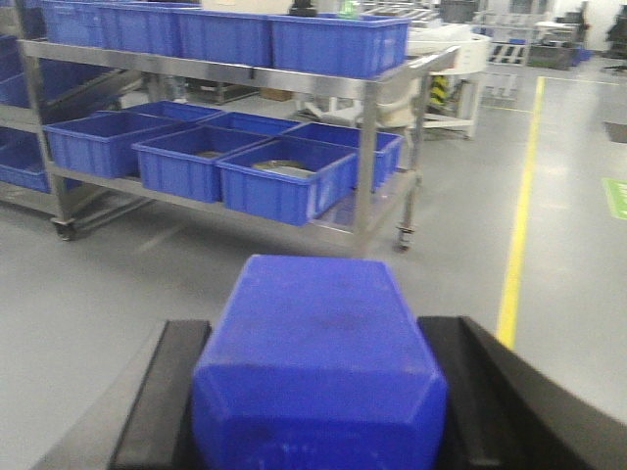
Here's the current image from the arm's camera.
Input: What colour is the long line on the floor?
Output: The long line on the floor is yellow.
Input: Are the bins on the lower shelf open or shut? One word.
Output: Open
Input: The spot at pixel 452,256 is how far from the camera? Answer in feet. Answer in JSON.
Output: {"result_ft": 7.5}
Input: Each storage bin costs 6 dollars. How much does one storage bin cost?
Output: 6 dollars each
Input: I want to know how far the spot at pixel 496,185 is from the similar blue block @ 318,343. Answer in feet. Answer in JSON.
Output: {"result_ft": 10.7}
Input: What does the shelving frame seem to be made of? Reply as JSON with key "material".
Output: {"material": "metal"}
